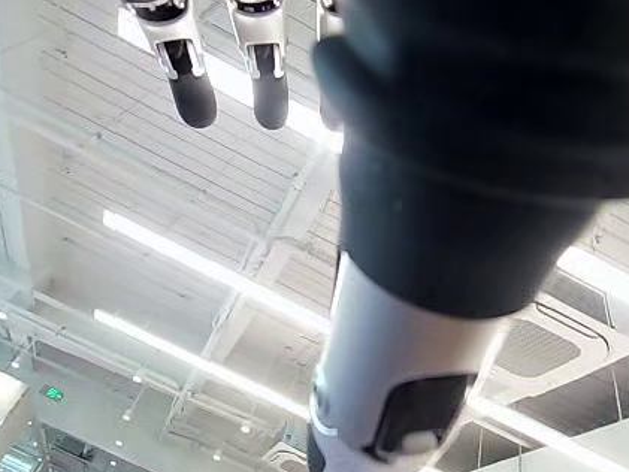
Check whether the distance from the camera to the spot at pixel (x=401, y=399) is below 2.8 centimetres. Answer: no
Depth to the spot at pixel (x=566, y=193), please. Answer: 4.7 centimetres
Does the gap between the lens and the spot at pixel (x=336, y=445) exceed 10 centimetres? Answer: no
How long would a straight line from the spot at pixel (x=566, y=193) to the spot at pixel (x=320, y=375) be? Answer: 4.5 centimetres
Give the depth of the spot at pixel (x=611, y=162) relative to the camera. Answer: 4.6 centimetres
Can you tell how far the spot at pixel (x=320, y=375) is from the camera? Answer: 7.3 centimetres
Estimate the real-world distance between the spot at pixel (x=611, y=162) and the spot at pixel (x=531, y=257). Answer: 1.3 centimetres
